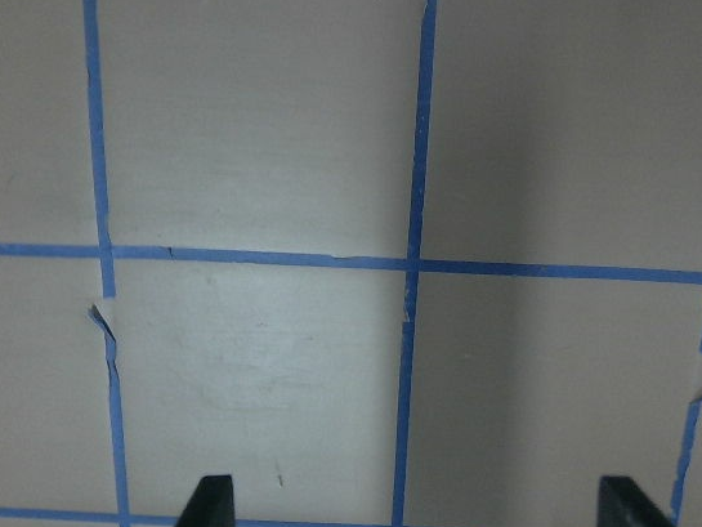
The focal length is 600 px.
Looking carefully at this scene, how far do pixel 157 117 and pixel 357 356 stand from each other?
239 mm

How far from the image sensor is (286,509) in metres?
0.52

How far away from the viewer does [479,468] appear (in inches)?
19.92

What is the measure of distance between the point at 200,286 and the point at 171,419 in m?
0.12

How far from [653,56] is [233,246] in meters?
0.34

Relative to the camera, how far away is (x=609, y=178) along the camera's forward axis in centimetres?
44.7

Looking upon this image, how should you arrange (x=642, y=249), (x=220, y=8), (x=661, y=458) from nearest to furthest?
(x=220, y=8) → (x=642, y=249) → (x=661, y=458)

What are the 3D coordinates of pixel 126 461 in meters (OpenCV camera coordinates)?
(-0.193, 0.171, 0.516)

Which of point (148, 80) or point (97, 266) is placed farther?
point (97, 266)

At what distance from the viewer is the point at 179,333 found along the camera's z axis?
487mm

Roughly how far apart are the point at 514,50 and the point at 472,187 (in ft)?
0.33

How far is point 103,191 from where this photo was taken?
0.46m

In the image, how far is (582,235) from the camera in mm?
458

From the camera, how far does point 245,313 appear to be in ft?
1.58

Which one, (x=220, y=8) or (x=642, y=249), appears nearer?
(x=220, y=8)

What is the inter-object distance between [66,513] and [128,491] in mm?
62

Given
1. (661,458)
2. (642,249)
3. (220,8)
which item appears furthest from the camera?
(661,458)

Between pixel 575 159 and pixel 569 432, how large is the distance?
226 mm

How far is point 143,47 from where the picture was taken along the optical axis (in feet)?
1.44

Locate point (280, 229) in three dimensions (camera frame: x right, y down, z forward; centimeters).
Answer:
(-5.5, -2.6, 46.5)

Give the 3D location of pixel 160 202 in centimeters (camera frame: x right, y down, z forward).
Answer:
(-14.6, -4.6, 46.4)

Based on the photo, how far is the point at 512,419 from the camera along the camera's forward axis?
19.48 inches

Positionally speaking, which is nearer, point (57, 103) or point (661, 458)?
point (57, 103)
